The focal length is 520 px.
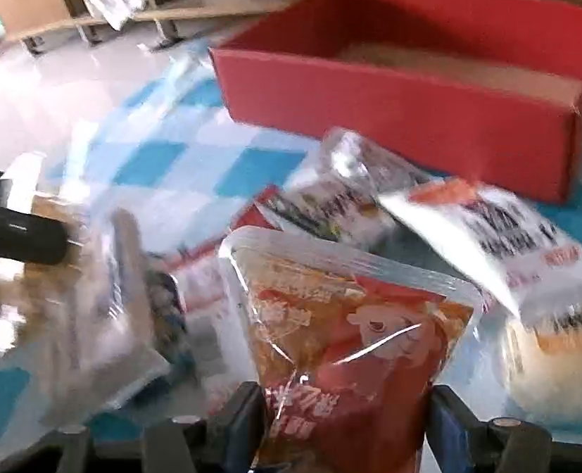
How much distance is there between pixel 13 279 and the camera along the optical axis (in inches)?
7.72

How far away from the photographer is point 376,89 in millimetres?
322

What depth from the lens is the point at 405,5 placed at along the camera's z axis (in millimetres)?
452

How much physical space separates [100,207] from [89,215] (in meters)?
0.011

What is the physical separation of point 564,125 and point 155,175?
0.993 ft

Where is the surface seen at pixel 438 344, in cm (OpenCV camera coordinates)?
(3.9, 2.8, 13.2)

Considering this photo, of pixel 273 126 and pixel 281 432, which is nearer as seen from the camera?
pixel 281 432

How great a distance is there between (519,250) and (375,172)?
0.125 meters

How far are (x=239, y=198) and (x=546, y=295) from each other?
22.5 cm

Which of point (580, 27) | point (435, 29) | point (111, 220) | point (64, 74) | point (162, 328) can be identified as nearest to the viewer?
point (162, 328)

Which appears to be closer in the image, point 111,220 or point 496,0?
point 111,220

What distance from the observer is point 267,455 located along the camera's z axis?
4.80 inches

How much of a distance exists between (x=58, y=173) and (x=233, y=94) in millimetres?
187

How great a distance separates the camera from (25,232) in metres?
0.152

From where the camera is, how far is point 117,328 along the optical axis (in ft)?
0.867

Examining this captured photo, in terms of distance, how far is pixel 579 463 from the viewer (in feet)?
0.247

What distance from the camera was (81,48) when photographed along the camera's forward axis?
1.597m

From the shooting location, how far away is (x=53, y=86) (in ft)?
4.786

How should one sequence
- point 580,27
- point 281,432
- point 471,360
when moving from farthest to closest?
point 580,27, point 471,360, point 281,432

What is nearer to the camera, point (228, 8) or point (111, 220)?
point (111, 220)

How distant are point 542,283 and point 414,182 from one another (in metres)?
0.134

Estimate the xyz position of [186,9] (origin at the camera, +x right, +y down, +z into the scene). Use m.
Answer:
(-0.263, -0.554, 1.183)

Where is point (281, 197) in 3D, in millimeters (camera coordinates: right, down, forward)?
(-5, -20, 275)
